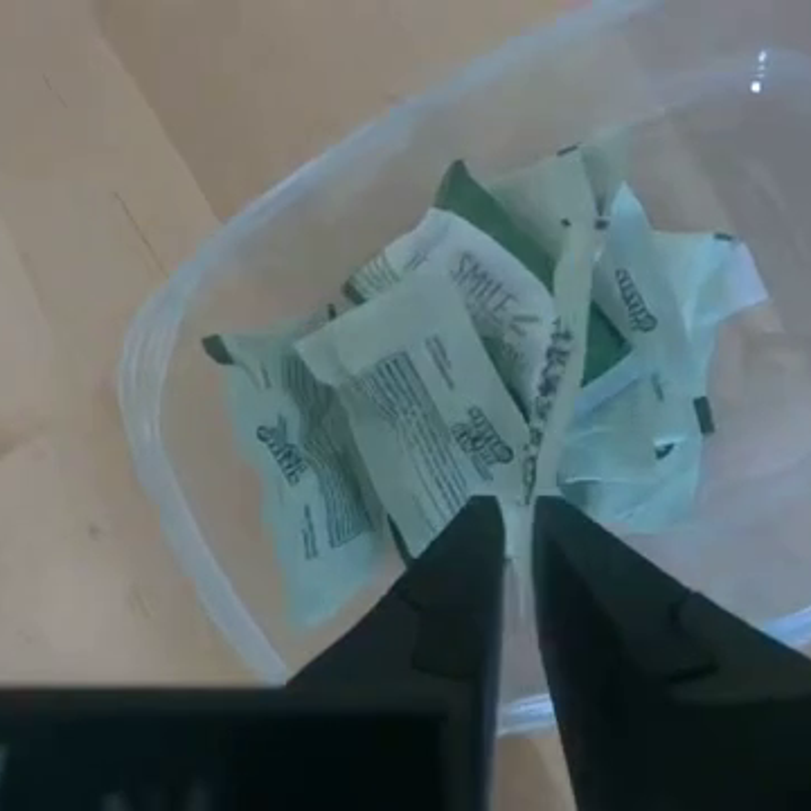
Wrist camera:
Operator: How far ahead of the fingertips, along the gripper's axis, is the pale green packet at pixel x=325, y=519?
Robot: 34 millimetres
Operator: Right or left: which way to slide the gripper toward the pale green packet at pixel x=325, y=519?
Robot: left
